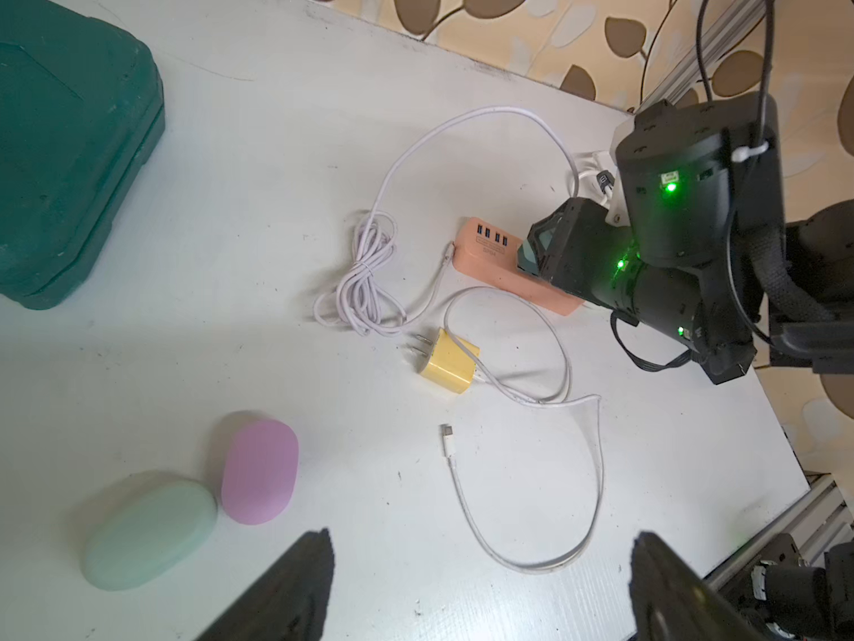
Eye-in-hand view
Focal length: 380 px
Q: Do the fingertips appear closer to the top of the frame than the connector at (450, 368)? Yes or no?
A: No.
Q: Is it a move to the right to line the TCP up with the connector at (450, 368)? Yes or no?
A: no
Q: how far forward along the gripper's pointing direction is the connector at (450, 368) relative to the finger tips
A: 21.6cm from the fingertips.
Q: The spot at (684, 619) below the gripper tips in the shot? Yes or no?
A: Yes.
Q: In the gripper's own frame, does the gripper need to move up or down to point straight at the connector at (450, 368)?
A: Go down.
